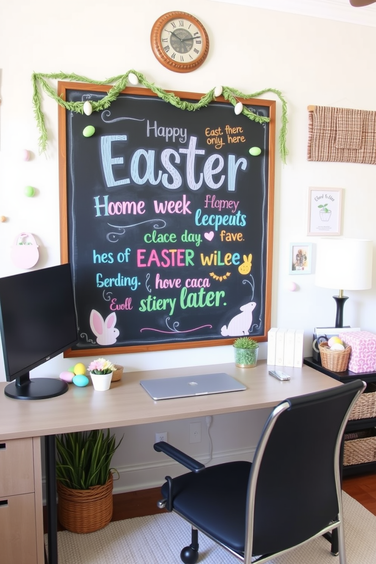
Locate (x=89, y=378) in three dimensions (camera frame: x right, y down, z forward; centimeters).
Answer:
(-46, 45, 225)

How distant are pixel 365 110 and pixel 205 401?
1.87 m

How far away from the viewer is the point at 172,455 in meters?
1.71

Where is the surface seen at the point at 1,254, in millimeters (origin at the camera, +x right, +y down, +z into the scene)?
(-839, -125, 2186)

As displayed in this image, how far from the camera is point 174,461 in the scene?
261 centimetres

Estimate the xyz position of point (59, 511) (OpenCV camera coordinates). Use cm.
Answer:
(-59, 106, 225)

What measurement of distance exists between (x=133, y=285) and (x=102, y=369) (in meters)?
0.48

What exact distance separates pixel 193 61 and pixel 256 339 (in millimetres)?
1453

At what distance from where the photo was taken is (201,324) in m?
2.53

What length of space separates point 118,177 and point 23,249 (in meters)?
0.56

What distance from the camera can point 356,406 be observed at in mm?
2520

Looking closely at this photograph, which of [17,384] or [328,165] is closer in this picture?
[17,384]

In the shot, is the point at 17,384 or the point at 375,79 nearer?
the point at 17,384

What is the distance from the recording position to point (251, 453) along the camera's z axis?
2.76 meters

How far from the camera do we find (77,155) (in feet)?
7.36

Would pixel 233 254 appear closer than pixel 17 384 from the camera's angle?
No

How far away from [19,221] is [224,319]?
3.72 feet

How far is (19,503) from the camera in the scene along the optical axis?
1.69m

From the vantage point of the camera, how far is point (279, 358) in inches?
98.1

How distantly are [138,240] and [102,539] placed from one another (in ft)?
4.51

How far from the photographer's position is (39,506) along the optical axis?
5.63 feet
